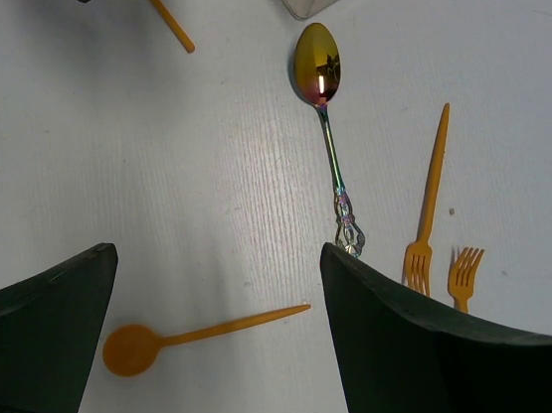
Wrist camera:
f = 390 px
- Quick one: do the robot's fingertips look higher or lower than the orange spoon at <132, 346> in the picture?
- The robot's fingertips are higher in the picture.
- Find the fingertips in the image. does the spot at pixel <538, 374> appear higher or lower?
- The spot at pixel <538, 374> is lower in the image.
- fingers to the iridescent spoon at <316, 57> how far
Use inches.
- I'd put it at 9.7 inches.
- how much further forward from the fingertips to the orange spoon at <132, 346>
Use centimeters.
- About 3.4 centimeters.
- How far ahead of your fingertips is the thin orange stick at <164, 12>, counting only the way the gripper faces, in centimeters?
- 27.7 centimeters ahead.
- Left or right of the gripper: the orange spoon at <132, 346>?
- Easy: left.
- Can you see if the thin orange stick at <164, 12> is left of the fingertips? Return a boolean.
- true
